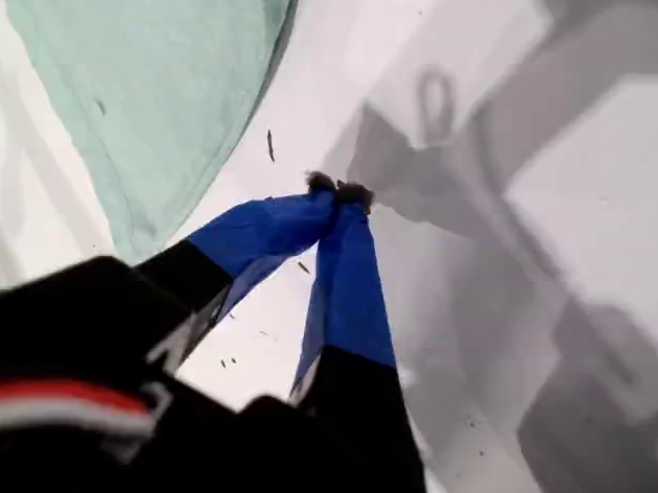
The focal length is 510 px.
- How far away from the viewer does the spot at pixel (558, 266) sit?
- About 15.3 cm
- Which one is more distant from the lens: the spot at pixel (298, 37) or the spot at pixel (392, 30)?
- The spot at pixel (298, 37)
- I want to know how far the spot at pixel (548, 333) is from the camera.
- About 16.0 cm
